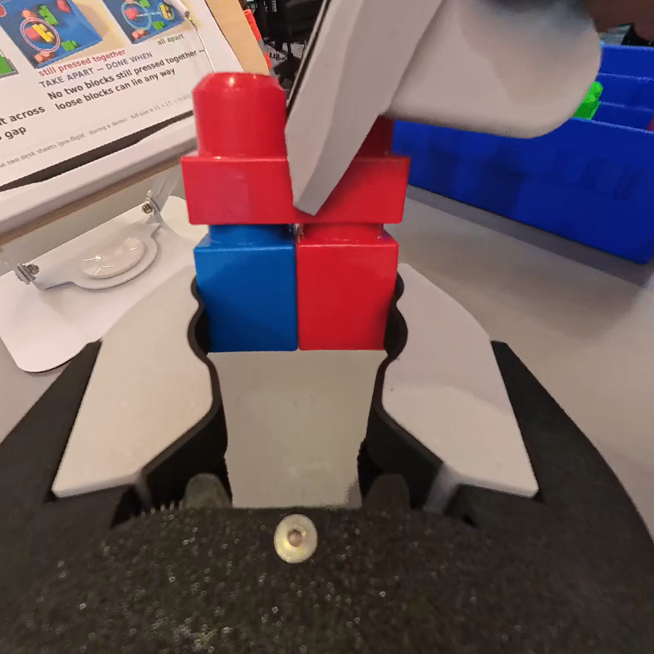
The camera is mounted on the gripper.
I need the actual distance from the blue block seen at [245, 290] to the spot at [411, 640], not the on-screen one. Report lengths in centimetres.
8.7cm
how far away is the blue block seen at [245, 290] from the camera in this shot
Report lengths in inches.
4.3in
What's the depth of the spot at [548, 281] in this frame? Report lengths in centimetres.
30.0cm
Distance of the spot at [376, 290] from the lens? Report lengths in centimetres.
11.2cm
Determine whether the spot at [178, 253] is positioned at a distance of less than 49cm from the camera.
Yes
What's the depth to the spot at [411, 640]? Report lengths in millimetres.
45mm
